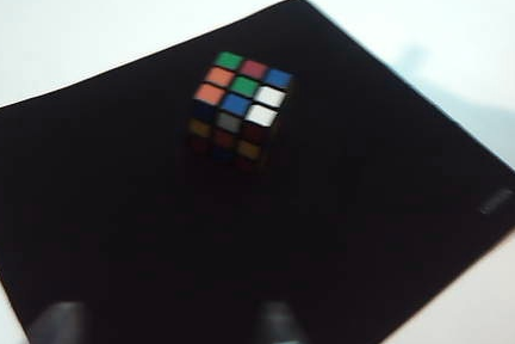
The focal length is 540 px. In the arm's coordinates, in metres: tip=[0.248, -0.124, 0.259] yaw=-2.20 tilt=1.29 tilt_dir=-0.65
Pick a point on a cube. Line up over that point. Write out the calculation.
Cube: pixel (240, 105)
Spot straight below the gripper: below the image
Gap right in the image ≈ 0.029 m
Gap up in the image ≈ 0.222 m
Image right, in the arm's axes = (cos(yaw), sin(yaw)) = (cos(-2.20), sin(-2.20)) = (-0.589, -0.808)
Image up, in the arm's axes = (-sin(yaw), cos(yaw)) = (0.808, -0.589)
Move = gap right * image right + gap up * image up = 0.029 * (-0.589, -0.808) + 0.222 * (0.808, -0.589) = (0.162, -0.154) m
Goal = tip + move = (0.248, -0.124) + (0.162, -0.154) = (0.410, -0.278) m
Length of the move = sqrt(0.162^2 + (-0.154)^2) = 0.224 m
Lined up before moving (within 0.02 m)? 0.224 >= 0.02, so no
